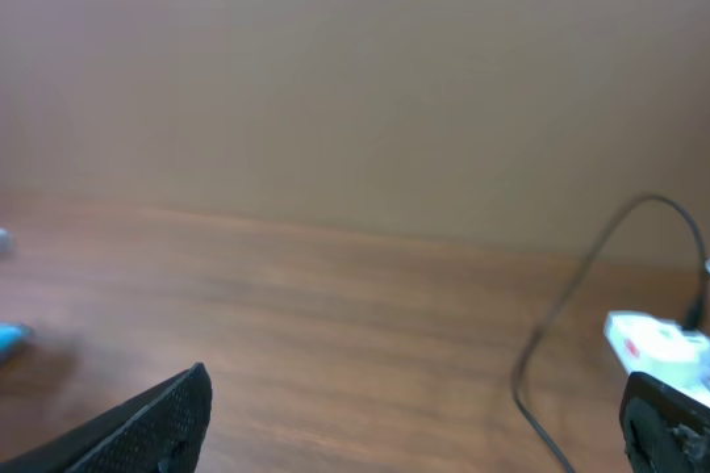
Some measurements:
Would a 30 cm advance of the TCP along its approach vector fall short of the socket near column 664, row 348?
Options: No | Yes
No
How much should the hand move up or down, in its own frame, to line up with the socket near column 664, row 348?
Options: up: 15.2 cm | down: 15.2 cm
down: 15.2 cm
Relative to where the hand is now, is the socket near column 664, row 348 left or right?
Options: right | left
right
